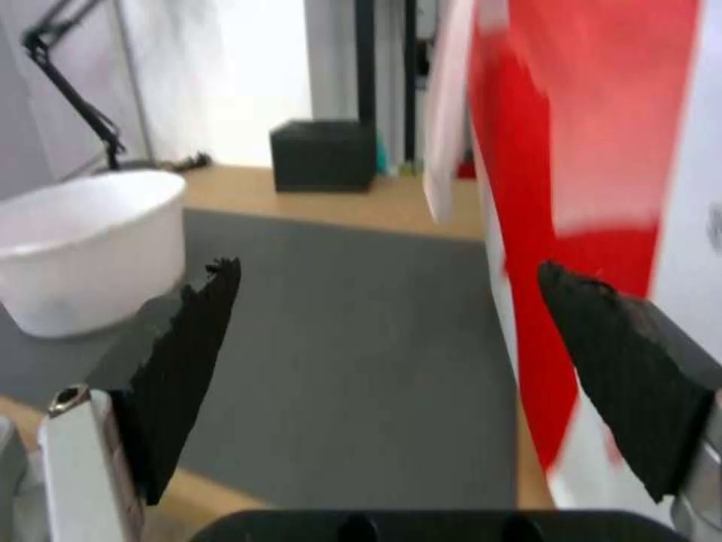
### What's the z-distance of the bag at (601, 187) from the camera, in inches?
Roughly 7 in.

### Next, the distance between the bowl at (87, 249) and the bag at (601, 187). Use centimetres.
It comes to 45 cm.

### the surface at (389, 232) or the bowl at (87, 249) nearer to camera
The nearer one is the bowl at (87, 249).

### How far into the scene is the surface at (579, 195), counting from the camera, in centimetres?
It's 18 cm away.

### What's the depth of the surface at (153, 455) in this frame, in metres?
Estimated at 0.08 m.

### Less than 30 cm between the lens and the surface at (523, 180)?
yes

